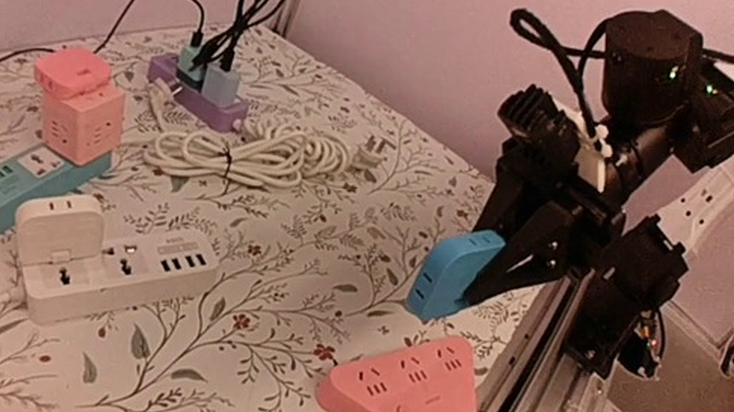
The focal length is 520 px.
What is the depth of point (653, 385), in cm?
51.9
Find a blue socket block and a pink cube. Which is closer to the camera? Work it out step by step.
Blue socket block: pixel (458, 258), depth ≈ 27.8 cm
Pink cube: pixel (82, 124), depth ≈ 41.7 cm
Compare the depths: 27.8 < 41.7
Closer: blue socket block
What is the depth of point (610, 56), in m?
0.278
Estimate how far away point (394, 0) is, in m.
0.856
